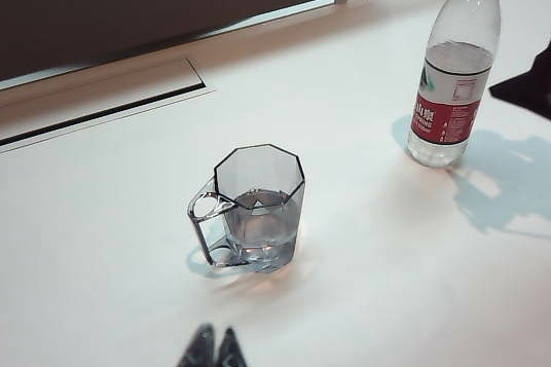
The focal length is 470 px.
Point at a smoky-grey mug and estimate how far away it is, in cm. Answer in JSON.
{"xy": [257, 209], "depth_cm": 37.6}
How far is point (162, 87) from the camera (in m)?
0.69
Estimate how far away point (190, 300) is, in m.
0.43
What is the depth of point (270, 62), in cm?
72.8
